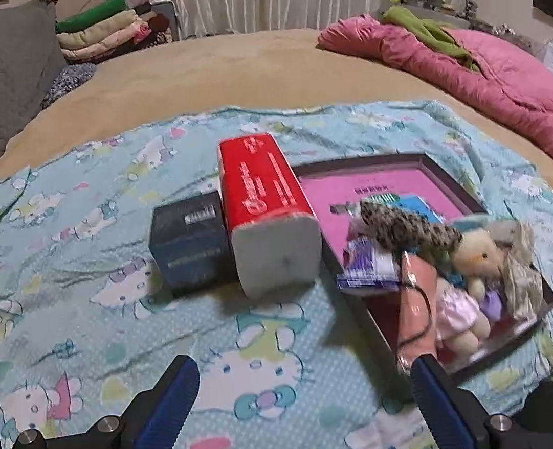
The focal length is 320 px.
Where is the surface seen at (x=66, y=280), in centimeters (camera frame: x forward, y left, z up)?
(32.2, 26.2, -5.7)

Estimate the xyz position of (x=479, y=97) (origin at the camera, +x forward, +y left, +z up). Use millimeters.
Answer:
(695, -546, 384)

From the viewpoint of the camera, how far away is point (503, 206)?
1.308 feet

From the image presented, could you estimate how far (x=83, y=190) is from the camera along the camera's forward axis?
460 millimetres

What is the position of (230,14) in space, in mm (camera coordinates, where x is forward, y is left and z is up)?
(2284, 440, 1855)

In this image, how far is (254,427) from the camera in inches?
7.94

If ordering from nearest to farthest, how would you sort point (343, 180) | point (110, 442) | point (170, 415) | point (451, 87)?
point (110, 442) → point (170, 415) → point (343, 180) → point (451, 87)

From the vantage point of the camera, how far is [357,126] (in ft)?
1.889

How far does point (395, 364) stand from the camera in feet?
0.669

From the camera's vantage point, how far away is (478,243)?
0.803ft

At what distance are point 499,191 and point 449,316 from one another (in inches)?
13.13

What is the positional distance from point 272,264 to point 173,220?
0.356ft

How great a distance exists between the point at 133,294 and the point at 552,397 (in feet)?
1.515

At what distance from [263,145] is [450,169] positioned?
315 millimetres

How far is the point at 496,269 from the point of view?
23.0 centimetres

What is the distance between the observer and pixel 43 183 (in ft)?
1.622

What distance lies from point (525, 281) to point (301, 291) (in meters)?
0.219

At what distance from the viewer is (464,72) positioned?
75.0 centimetres

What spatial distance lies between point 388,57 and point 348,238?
90.1 centimetres

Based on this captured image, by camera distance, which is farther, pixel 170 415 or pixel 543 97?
pixel 543 97

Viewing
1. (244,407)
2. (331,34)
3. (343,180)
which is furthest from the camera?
(331,34)

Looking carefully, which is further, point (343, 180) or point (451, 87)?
point (451, 87)

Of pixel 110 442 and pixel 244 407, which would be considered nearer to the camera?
pixel 110 442
